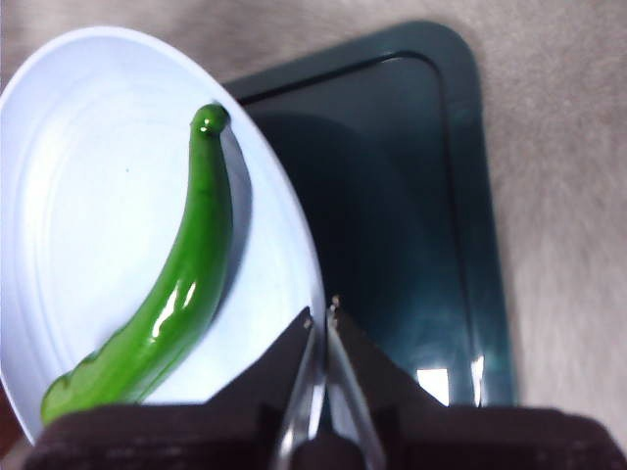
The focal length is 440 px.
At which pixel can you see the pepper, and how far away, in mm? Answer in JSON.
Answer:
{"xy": [177, 295], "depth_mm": 153}

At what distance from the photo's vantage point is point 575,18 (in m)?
0.15

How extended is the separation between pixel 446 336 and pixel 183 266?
0.326 feet

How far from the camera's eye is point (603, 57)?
148 millimetres

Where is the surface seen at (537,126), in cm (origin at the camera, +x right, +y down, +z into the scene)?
(7.6, -3.8, 15.7)

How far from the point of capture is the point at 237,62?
0.21m

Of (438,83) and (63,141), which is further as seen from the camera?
(63,141)

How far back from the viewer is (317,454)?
65 millimetres

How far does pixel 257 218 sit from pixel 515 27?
0.378 feet

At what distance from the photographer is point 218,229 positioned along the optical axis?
151 millimetres

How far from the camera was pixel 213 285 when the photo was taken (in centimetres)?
15.5

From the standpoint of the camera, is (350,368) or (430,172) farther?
(430,172)

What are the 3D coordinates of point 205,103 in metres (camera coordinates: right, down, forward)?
(-0.038, -0.043, 0.145)

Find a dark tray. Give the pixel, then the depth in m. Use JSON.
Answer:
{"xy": [411, 196], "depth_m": 0.172}

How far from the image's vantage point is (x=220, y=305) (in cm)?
17.0

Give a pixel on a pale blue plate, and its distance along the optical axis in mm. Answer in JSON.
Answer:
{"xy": [79, 196], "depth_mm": 205}

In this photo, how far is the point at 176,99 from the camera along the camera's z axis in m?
0.15

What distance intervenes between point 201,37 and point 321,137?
0.289 ft

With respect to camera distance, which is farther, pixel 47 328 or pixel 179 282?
pixel 47 328

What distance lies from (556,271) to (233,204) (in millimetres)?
116
